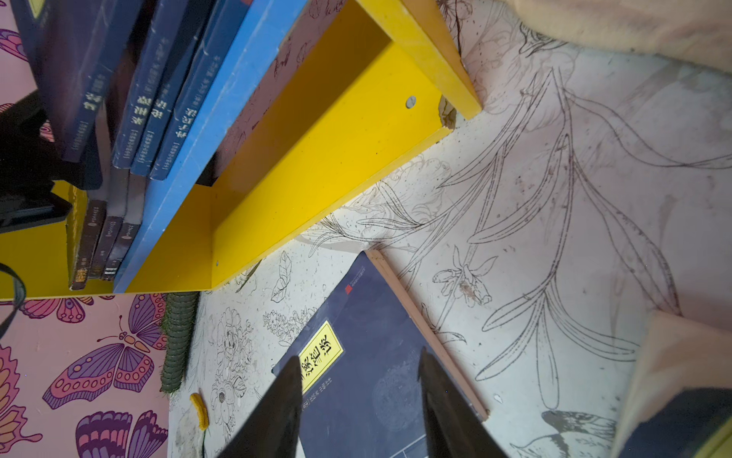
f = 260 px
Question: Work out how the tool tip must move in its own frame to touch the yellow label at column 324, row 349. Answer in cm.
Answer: left: 3.1 cm / down: 12.3 cm / forward: 10.7 cm

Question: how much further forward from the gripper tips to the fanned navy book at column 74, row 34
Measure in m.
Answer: 0.101 m

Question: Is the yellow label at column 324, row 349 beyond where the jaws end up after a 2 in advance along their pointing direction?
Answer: yes

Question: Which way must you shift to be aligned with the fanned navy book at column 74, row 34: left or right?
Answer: left

